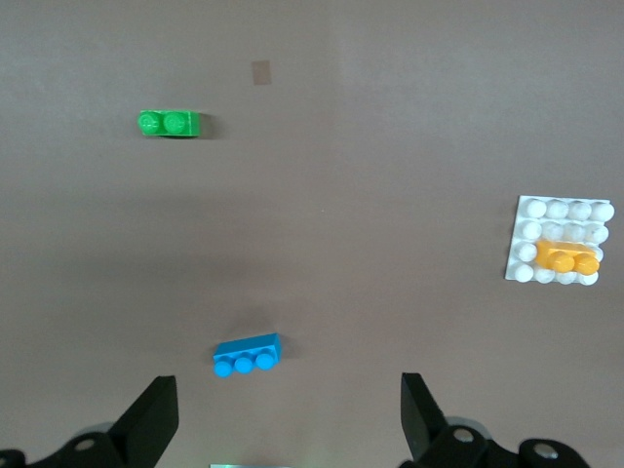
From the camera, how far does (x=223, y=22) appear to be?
48.0 centimetres

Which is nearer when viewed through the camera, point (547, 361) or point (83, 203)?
point (83, 203)

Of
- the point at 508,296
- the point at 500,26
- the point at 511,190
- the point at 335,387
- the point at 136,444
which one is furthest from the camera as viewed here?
the point at 335,387

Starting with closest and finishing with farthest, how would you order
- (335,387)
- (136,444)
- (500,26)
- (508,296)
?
(136,444) → (500,26) → (508,296) → (335,387)

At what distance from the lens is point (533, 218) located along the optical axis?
0.54m

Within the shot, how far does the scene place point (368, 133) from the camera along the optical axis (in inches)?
20.22

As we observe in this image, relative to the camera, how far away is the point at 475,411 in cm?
62.7

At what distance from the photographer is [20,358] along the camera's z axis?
0.60 m

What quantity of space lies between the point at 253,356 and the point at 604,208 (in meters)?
0.54

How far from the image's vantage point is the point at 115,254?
1.831 ft

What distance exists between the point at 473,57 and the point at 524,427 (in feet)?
1.95

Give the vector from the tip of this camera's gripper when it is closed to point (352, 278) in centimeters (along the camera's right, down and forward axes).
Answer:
(6.6, -0.2, 40.3)

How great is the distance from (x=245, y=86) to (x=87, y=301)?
15.87 inches

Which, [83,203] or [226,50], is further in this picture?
[83,203]

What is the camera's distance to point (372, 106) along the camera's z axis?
505mm

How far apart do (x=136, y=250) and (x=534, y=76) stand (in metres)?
0.60

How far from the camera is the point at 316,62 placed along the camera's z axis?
491mm

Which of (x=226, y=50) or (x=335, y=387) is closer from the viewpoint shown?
(x=226, y=50)

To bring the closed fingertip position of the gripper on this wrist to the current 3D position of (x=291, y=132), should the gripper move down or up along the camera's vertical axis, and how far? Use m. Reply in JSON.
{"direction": "up", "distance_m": 0.206}

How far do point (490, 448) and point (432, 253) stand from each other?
1.548ft

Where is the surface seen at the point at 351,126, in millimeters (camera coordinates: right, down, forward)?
(49, -152, 511)

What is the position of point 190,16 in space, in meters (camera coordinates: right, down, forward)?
(-0.159, -0.283, 0.478)

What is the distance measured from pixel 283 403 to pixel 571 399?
478 millimetres

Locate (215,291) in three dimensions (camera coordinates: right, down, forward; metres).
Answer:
(-0.150, 0.080, 0.573)

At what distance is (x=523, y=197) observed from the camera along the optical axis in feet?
1.75

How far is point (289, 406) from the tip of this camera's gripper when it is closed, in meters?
0.51

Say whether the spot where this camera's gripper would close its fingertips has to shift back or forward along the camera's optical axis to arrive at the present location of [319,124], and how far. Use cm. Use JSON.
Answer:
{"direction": "forward", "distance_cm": 34.7}
